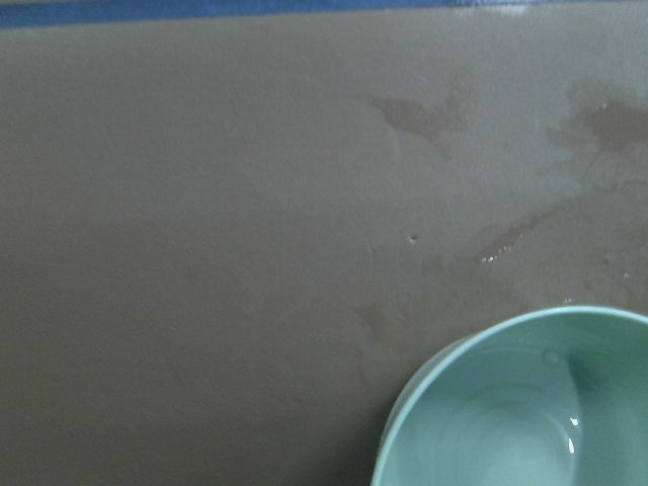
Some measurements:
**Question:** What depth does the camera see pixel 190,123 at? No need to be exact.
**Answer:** 17 centimetres

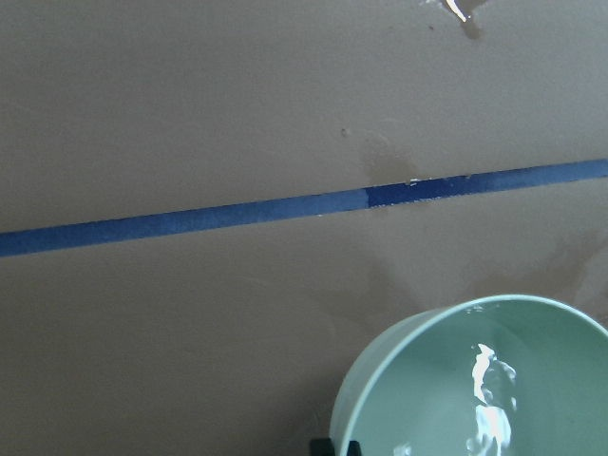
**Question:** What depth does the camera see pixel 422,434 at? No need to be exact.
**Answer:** 20 centimetres

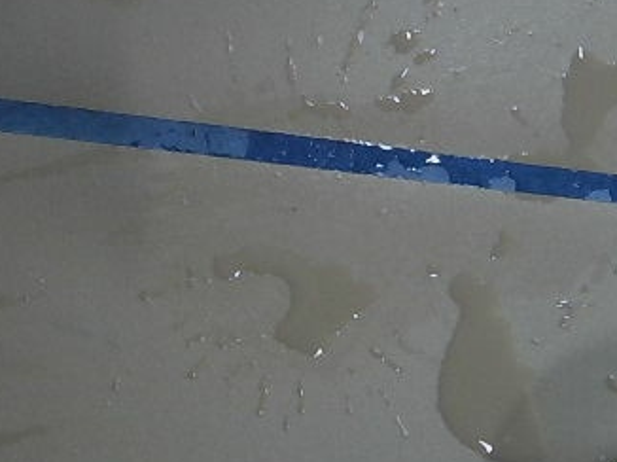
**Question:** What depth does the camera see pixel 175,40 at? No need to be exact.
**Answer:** 27 centimetres

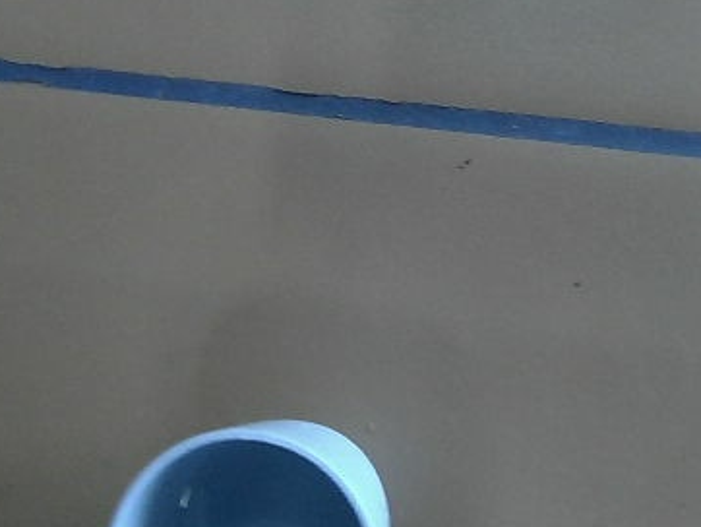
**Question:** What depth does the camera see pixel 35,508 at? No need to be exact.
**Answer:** 37 centimetres

